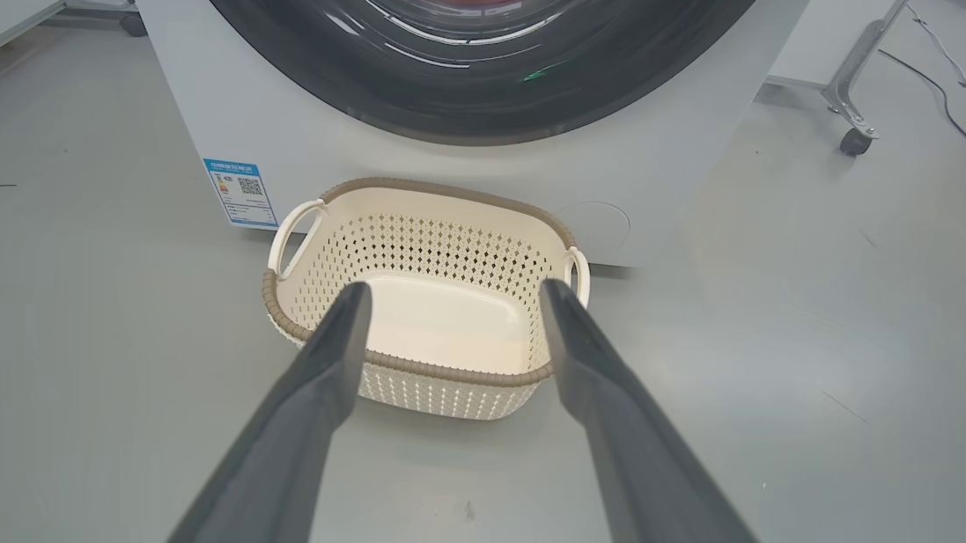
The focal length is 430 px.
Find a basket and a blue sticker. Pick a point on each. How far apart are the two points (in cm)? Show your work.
Basket: pixel (432, 193), depth ≈ 43.7 cm
Blue sticker: pixel (240, 191), depth ≈ 46.7 cm
Offset across the image ≈ 21.2 cm
Depth offset = 46.7 − 43.7 = 3.0 cm
Straight-line distance = √(offset across the image² + depth offset²) = √(21.2² + 3.0²) = 21.4 cm
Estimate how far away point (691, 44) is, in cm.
30.5
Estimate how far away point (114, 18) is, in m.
0.783
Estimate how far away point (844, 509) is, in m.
0.414
